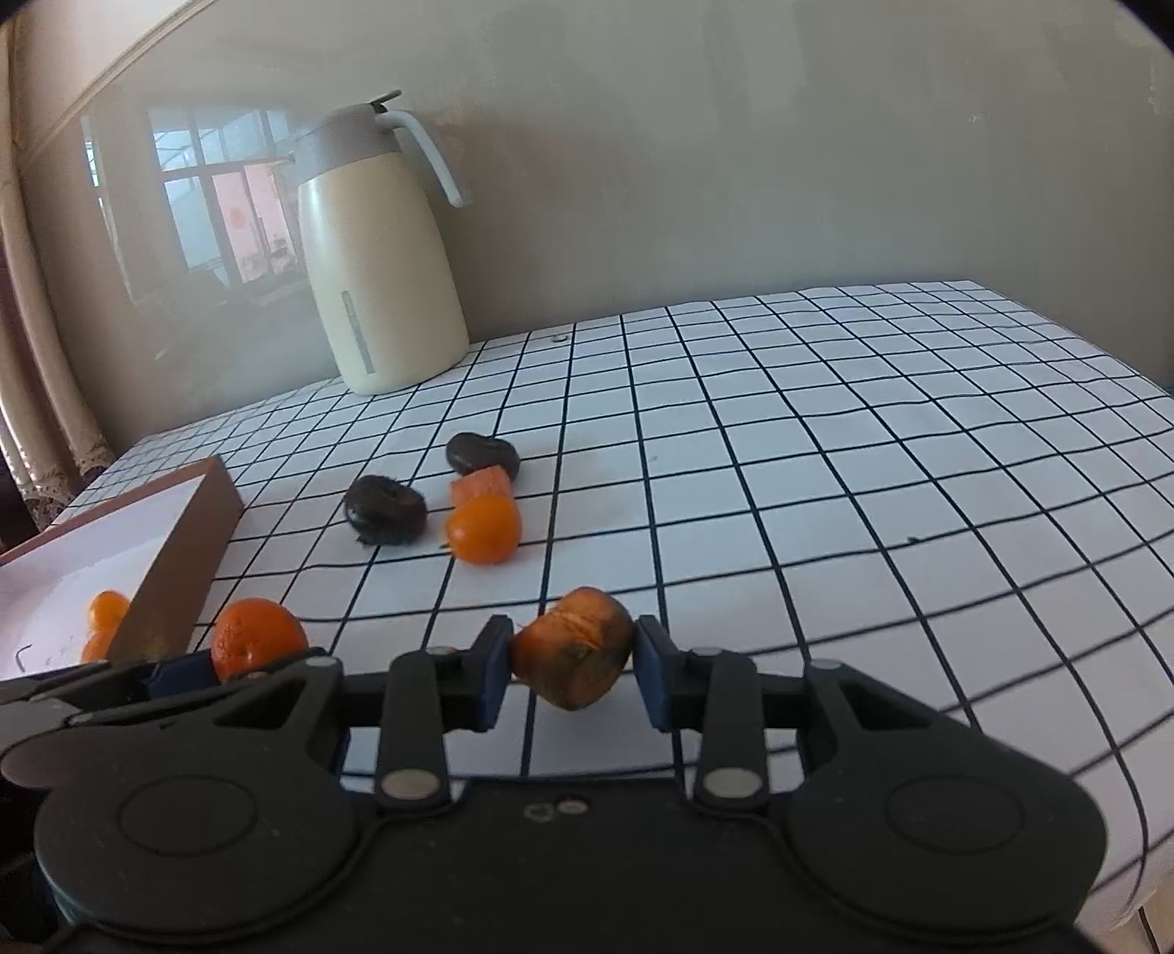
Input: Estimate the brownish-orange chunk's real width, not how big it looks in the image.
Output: 3 centimetres.
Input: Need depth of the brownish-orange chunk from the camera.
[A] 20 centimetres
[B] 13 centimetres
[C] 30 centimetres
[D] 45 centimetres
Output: [B] 13 centimetres
